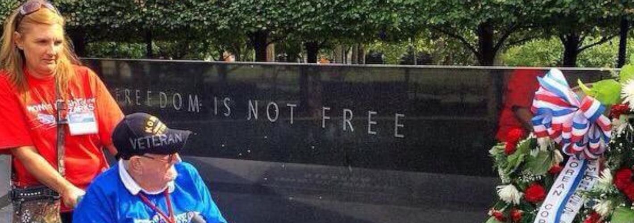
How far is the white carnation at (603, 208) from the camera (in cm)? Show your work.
Edges: (592, 207), (612, 207)
Actual size ~ 7.5 cm
Size in the image = 612 - 592 = 20 px
Focal length ~ 680 px
Distance from the camera = focal length * actual size / size in the image = 680 * 7.5 / 20 = 255.0 cm
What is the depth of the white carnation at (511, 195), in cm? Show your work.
Edges: (496, 193), (523, 193)
Actual size ~ 11.7 cm
Size in the image = 523 - 496 = 27 px
Distance from the camera = focal length * actual size / size in the image = 680 * 11.7 / 27 = 294.7 cm
